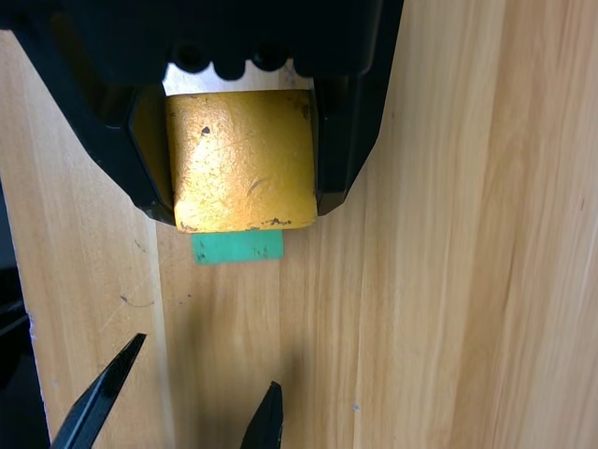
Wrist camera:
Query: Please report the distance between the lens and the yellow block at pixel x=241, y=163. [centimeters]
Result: about 11.0 cm
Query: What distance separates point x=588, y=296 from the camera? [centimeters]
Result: about 27.2 cm
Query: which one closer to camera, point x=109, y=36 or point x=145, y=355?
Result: point x=109, y=36
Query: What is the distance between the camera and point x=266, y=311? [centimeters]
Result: about 26.0 cm
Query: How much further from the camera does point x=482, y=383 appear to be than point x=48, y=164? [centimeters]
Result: about 6.0 cm
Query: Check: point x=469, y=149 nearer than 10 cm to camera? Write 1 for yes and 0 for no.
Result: 0
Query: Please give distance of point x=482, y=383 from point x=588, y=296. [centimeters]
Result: about 10.2 cm
